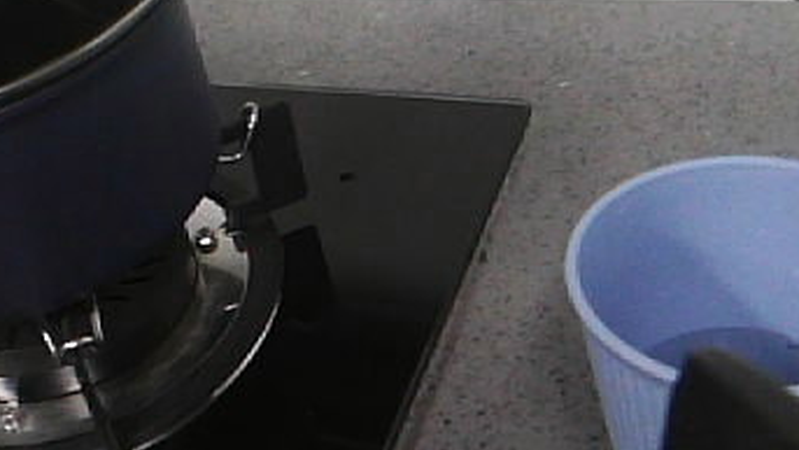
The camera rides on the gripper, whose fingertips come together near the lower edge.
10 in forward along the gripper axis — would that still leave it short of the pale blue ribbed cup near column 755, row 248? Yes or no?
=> no
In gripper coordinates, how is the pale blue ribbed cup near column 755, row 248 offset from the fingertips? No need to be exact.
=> Move the gripper 5 in right, 3 in down and 7 in forward.
